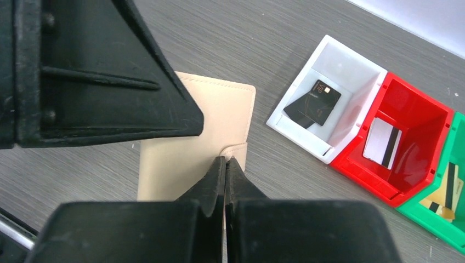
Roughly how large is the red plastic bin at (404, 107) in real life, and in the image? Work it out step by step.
Actual size ≈ 18.3 cm
Opposite edges: (369, 190), (429, 97)
Apparent size = √((429 − 369)² + (190 − 97)²) = 111 px
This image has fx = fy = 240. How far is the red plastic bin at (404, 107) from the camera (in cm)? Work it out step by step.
Depth = focal length × actual size ÷ apparent size = 240 × 18.3 ÷ 111 = 39.6 cm
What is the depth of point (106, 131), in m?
0.09
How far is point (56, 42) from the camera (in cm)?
7.8
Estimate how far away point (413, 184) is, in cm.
35.0
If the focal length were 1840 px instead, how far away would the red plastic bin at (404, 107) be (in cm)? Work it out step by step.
Depth = focal length × actual size ÷ apparent size = 1840 × 18.3 ÷ 111 = 303.4 cm
